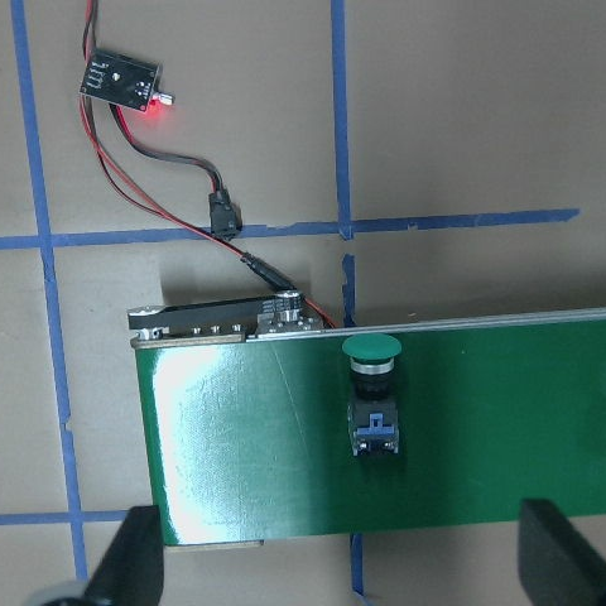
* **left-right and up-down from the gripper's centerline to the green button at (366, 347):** right by 0.04m / up by 0.00m
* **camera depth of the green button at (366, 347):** 0.40m
